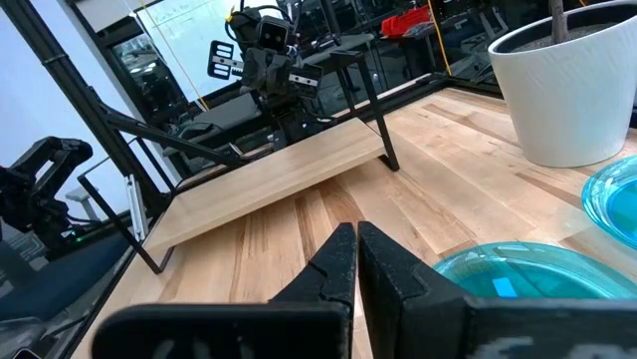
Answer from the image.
[INFO] in-plane offset from the gripper's centerline to the pot at <573, 83>: Right: 22 cm, up: 3 cm.
[INFO] remaining fingertip advance to the pot at <573, 83>: 21 cm.
